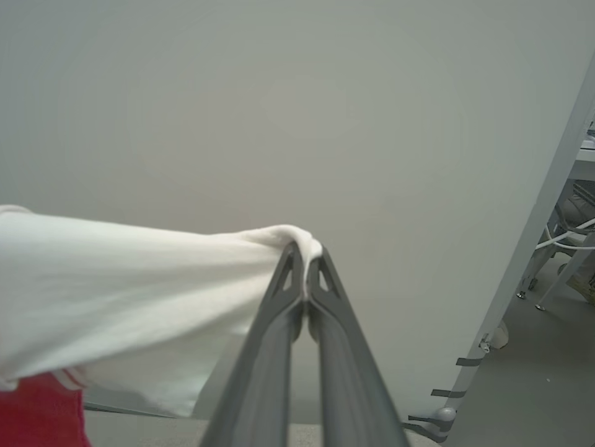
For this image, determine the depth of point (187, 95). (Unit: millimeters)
Around 383 millimeters.
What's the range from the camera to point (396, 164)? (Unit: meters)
That's 0.400 meters.
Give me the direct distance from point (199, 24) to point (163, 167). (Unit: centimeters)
roughly 18.9 centimeters
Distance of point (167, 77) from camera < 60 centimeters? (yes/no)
Yes
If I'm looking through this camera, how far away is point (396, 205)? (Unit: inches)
I'd estimate 16.7 inches.
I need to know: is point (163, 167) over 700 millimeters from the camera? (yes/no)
No
